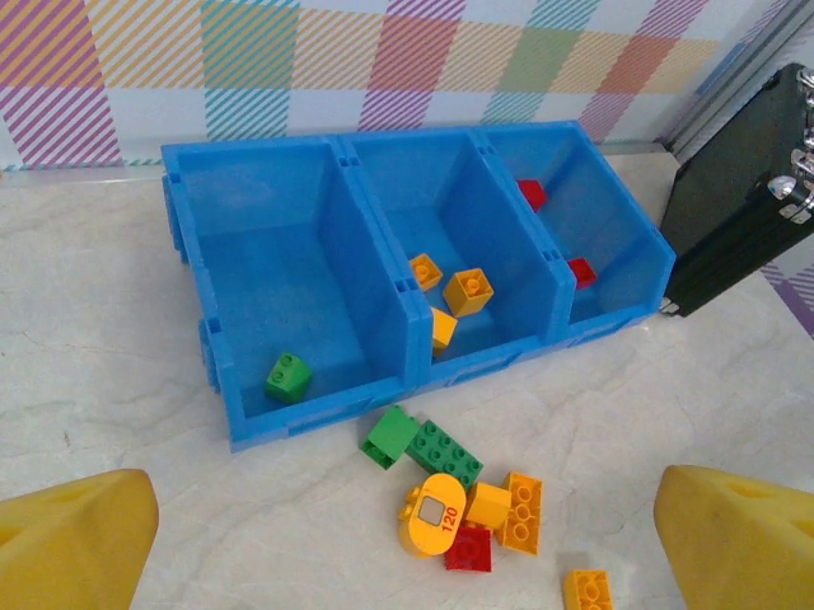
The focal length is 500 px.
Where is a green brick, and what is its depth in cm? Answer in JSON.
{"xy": [434, 447], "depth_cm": 43.4}
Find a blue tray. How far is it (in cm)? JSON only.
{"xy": [298, 231], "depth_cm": 52.6}
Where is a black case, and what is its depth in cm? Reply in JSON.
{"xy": [725, 228], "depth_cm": 50.6}
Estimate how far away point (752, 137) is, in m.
0.574
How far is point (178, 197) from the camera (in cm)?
38.4
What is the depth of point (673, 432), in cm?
53.8
